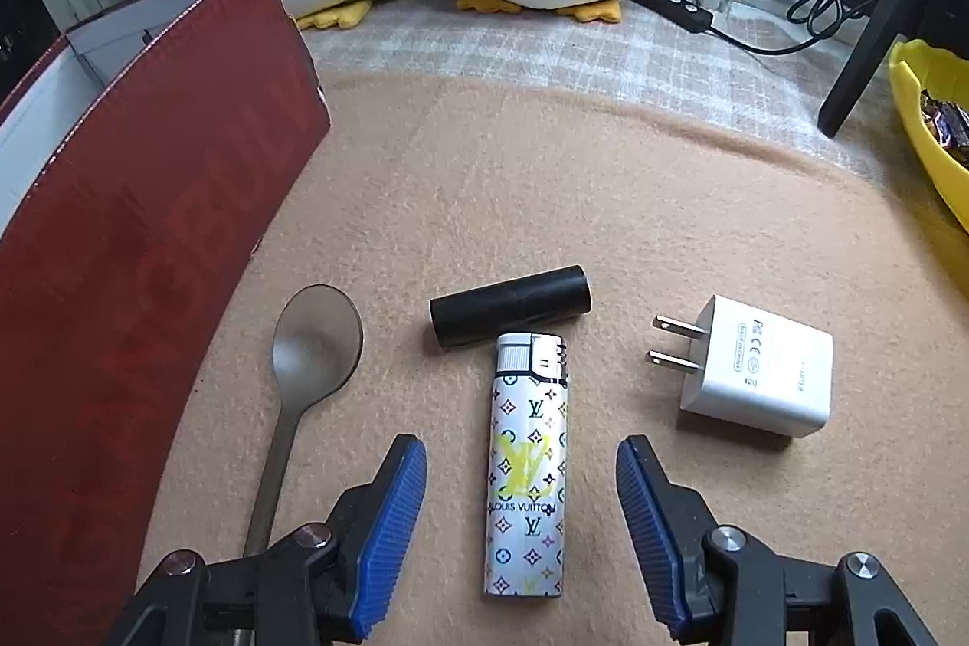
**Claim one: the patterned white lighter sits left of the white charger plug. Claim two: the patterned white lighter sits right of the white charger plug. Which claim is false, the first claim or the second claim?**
the second claim

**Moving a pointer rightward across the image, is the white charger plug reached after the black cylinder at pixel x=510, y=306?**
yes

